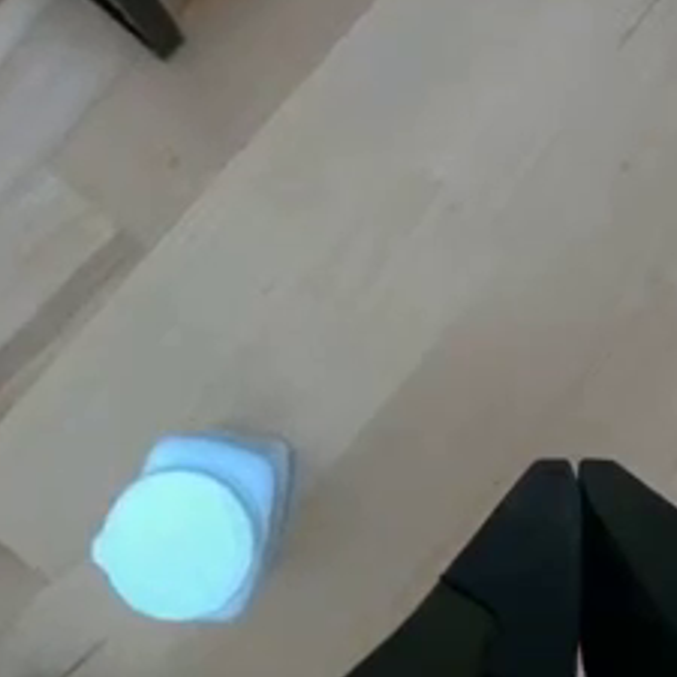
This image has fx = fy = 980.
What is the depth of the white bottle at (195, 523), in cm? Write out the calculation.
Physical size: about 5.5 cm
Endpoints: (150, 614), (239, 436)
Size in pixels = sqrt((239 - 150)^2 + (614 - 436)^2) = 199 px
Distance from the camera = focal length * physical size / size in pixels = 980 * 5.5 / 199 = 27.1 cm
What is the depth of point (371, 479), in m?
0.340
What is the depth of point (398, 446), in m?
0.341
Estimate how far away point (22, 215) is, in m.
0.332
